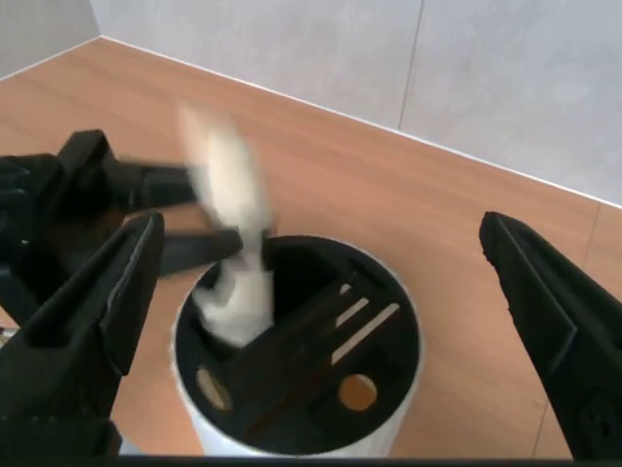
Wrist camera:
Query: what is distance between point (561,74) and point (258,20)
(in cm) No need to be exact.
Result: Somewhere around 51 cm.
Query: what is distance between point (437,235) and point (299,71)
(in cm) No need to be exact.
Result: Somewhere around 42 cm.
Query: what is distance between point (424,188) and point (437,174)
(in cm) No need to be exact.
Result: Somewhere around 5 cm.
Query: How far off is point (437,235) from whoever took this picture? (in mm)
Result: It's roughly 602 mm from the lens.
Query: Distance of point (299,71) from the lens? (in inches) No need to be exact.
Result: Depth: 32 in.
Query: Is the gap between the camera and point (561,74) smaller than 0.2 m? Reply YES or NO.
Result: NO.
